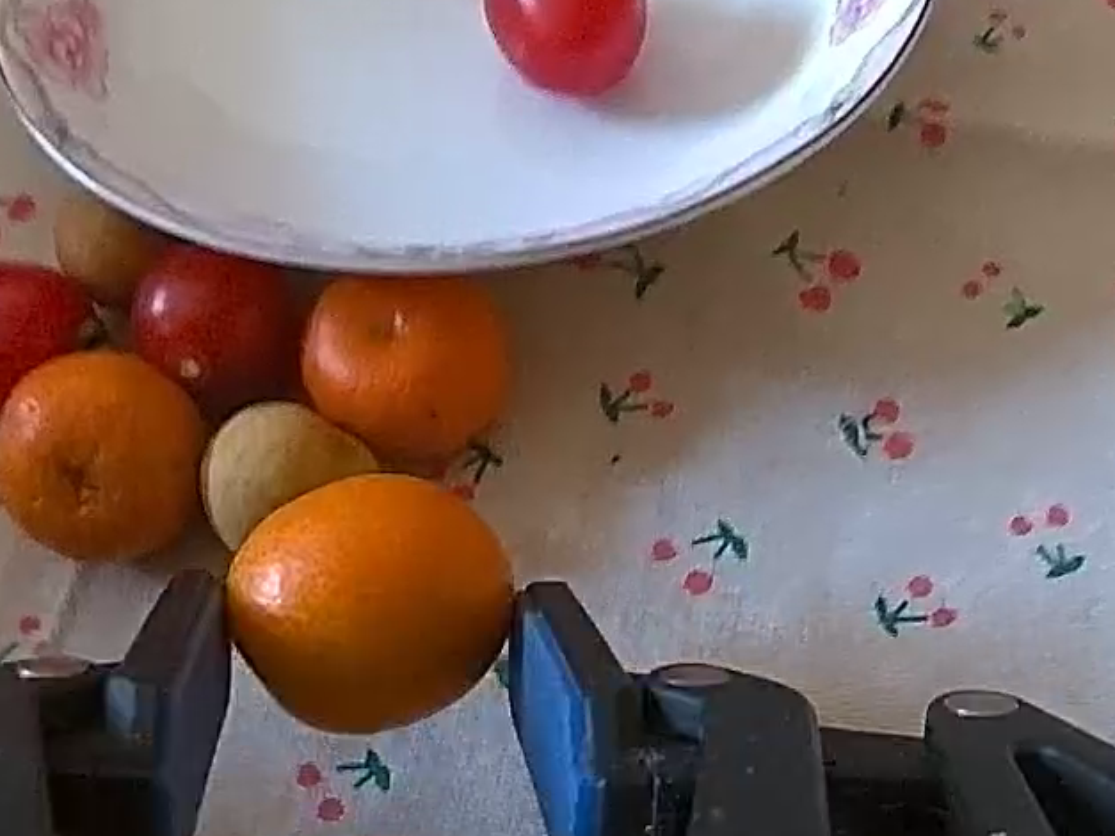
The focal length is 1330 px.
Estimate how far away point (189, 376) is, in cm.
21.5
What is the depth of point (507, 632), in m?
0.140
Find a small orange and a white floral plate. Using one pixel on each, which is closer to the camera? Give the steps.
Small orange: pixel (367, 603), depth: about 13.5 cm
White floral plate: pixel (239, 25), depth: about 27.3 cm
Depths: 13.5 < 27.3
Closer to the camera: small orange
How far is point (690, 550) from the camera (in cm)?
20.2
